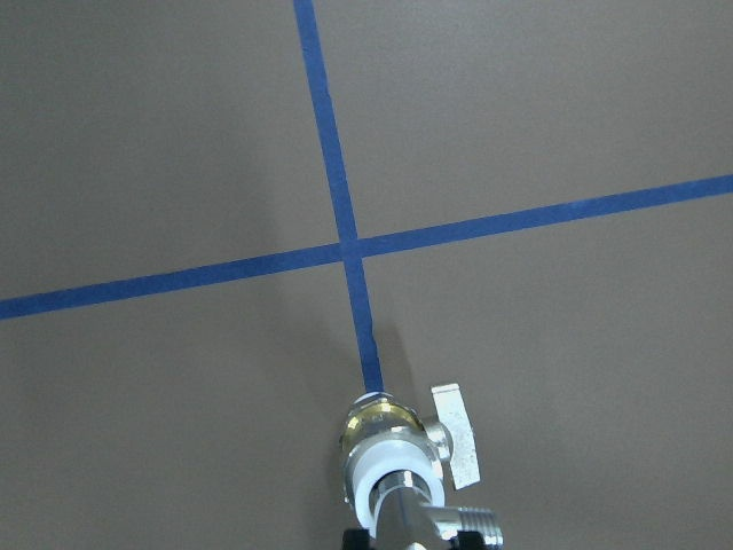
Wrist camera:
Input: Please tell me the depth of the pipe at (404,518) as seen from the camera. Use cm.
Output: 16.1 cm.
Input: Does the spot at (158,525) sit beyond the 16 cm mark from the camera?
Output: Yes.
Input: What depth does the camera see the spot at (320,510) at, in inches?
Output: 11.3 in.
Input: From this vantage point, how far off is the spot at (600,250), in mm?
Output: 289 mm.
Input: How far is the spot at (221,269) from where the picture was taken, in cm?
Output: 27.9 cm.
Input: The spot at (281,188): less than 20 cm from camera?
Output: No.
